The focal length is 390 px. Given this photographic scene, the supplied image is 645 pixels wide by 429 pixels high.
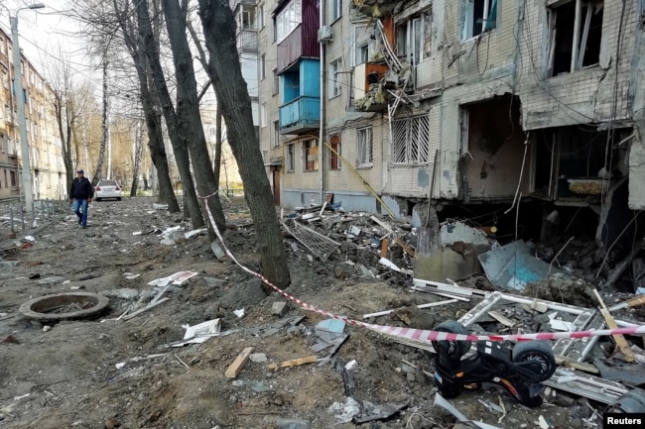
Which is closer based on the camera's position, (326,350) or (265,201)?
(326,350)

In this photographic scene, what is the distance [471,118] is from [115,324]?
29.8ft

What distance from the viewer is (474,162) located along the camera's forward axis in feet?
33.6

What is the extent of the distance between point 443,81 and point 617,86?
14.6 feet

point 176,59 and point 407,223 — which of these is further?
point 407,223

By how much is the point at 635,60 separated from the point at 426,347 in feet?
19.5

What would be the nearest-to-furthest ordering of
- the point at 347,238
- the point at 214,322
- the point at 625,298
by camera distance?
1. the point at 214,322
2. the point at 625,298
3. the point at 347,238

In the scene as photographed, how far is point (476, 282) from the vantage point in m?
6.84

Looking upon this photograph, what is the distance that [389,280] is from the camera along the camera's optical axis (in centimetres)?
723

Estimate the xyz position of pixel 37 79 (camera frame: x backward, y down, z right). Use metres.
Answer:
(-45.56, -15.58, -32.93)

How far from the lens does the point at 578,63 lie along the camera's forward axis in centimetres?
732

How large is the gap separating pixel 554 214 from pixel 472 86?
3.72 meters

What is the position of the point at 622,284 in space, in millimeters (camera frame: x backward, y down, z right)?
(-7277, 1299, 5535)

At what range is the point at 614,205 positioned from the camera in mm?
7586

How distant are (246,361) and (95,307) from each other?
3153 millimetres

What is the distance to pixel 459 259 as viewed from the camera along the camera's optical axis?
309 inches

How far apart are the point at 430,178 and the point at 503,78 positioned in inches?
124

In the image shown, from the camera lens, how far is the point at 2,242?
10438mm

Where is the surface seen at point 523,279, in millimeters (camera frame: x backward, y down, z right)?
(-7383, 1225, 3759)

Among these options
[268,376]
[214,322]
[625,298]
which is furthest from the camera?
[625,298]

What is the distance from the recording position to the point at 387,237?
966 cm

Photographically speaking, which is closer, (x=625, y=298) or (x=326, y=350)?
(x=326, y=350)

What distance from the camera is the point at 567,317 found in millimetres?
4820
